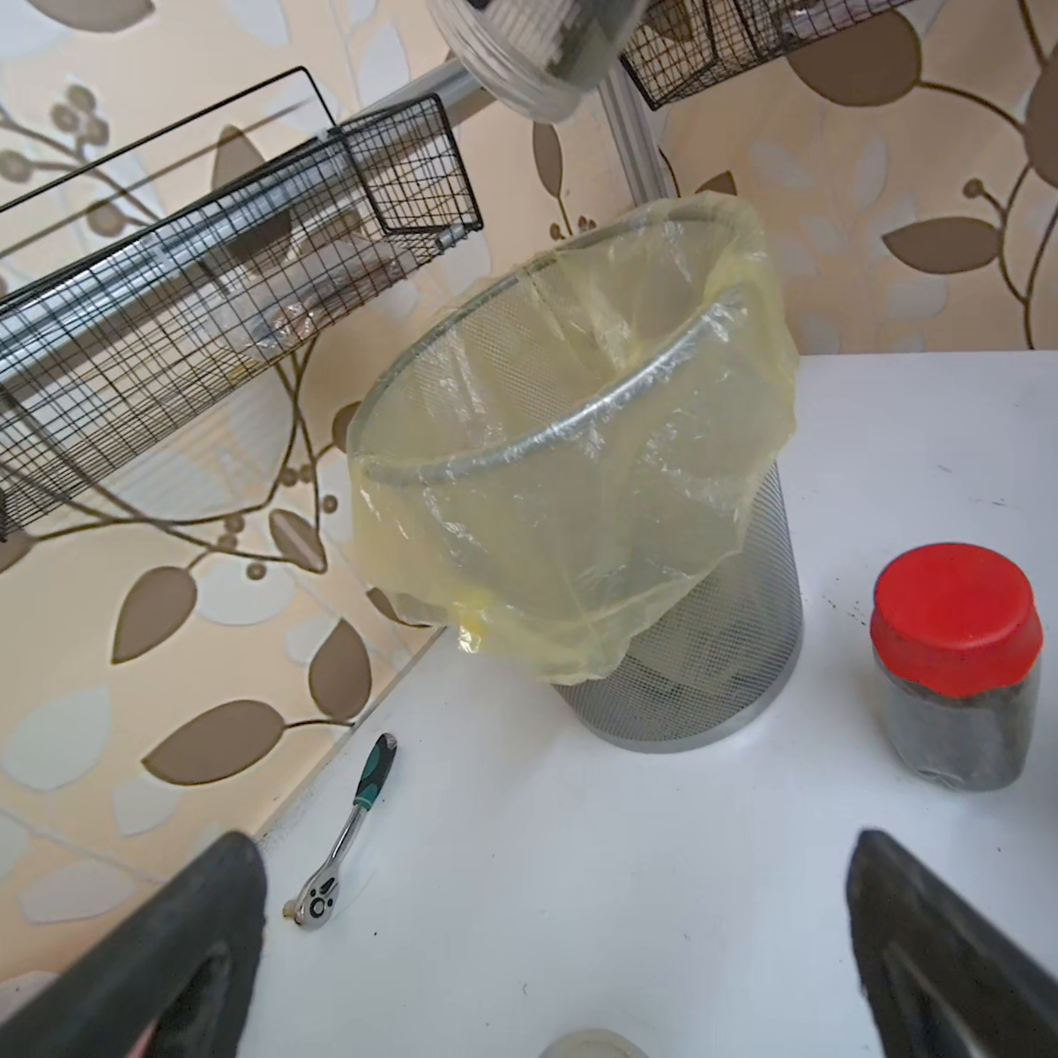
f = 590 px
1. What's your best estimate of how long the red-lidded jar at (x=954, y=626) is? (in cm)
13.2
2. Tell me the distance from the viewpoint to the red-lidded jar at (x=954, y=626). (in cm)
27.1
